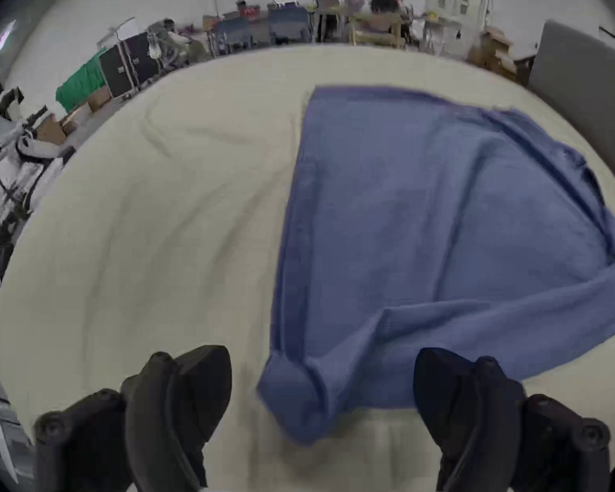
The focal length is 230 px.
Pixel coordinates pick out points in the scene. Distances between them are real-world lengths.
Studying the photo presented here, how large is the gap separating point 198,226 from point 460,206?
257 mm

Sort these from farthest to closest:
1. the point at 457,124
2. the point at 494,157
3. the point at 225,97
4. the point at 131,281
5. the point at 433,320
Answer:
the point at 225,97 → the point at 457,124 → the point at 494,157 → the point at 131,281 → the point at 433,320

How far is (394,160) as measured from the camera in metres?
0.231

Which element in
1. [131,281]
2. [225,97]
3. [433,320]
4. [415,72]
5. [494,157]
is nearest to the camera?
[433,320]

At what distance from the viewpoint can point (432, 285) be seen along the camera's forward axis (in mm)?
149

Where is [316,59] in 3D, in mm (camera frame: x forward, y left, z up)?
(551, -16, 577)

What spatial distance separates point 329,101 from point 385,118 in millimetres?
104

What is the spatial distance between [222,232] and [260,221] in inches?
1.43

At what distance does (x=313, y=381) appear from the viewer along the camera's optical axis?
124 mm

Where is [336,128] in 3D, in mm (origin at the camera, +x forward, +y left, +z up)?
(276, -36, 156)

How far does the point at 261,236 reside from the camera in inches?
7.47

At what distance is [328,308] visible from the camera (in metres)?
0.150

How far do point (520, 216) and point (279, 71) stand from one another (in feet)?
2.013

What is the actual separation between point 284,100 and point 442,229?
0.338 meters

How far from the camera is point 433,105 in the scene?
0.324 meters

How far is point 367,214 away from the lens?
191mm

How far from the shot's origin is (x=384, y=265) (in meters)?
0.162

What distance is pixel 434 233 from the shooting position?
0.575 feet

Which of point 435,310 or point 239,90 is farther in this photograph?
point 239,90

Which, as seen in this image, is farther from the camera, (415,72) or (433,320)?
(415,72)

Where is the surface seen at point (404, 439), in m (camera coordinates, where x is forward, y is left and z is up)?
(0.103, -0.060, -0.127)

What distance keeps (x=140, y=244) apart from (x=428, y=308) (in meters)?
0.271

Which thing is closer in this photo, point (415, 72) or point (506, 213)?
point (506, 213)
